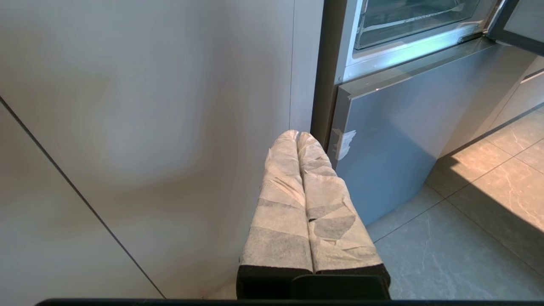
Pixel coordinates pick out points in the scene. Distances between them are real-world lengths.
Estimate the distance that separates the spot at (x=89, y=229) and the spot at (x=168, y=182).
approximately 167 millimetres

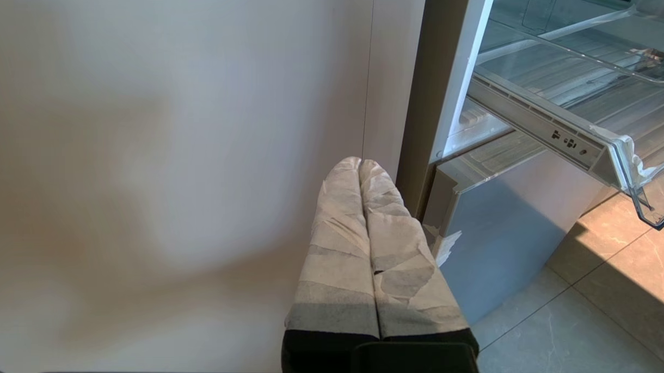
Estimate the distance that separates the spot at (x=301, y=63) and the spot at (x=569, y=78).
approximately 521 millimetres

